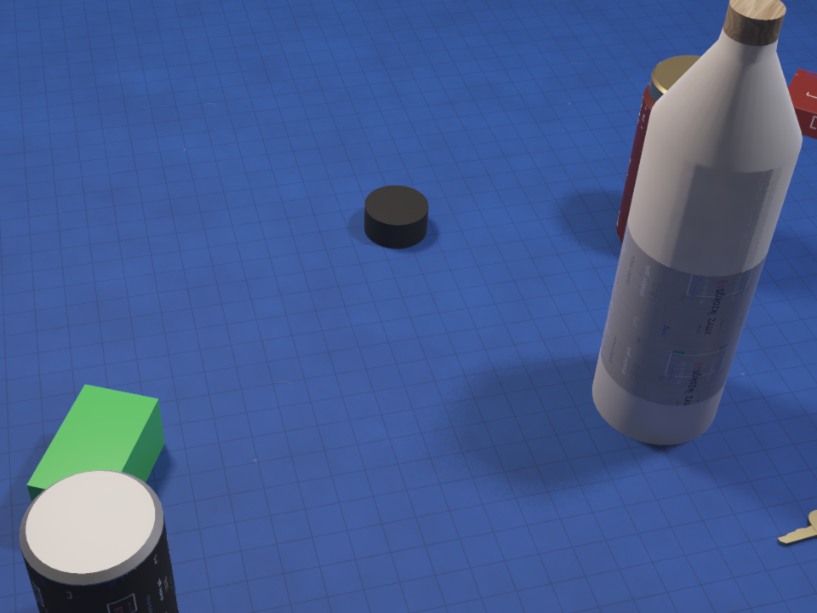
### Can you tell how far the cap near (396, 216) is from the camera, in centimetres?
Approximately 96.5 centimetres

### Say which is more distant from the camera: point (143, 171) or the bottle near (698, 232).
Point (143, 171)

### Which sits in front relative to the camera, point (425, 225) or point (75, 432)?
Point (75, 432)

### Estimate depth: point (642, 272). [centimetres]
Approximately 75.1 centimetres

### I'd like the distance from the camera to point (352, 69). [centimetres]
Approximately 116.6 centimetres

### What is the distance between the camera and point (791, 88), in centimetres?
Approximately 112.5 centimetres

